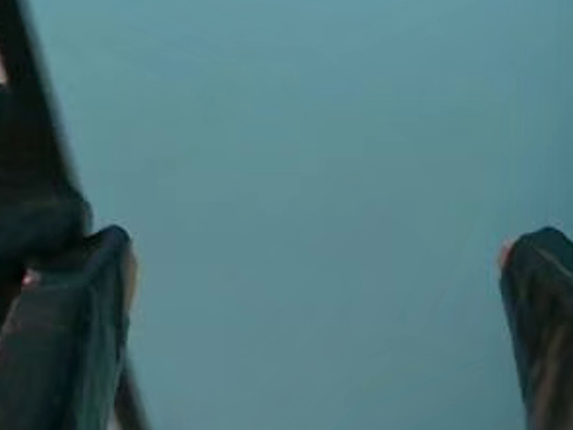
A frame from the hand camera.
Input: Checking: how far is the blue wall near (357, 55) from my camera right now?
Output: Approximately 22 inches.
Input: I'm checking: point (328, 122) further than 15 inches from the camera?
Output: Yes.
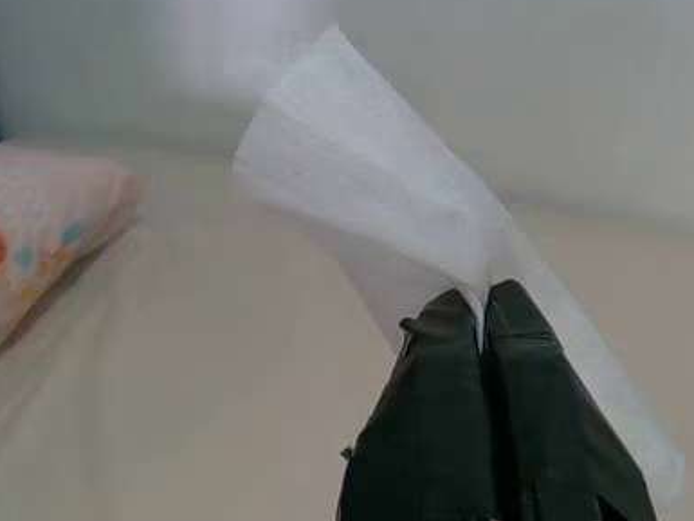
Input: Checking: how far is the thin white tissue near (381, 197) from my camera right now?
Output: Approximately 4 inches.
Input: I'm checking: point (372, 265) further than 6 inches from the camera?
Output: No.
